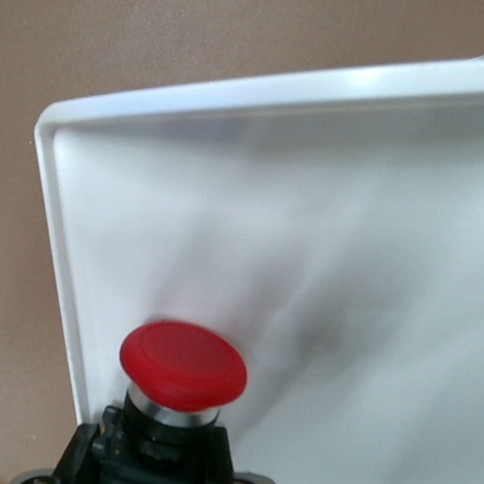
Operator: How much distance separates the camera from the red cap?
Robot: 13.8 cm.
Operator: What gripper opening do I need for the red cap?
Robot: 4.0 cm.
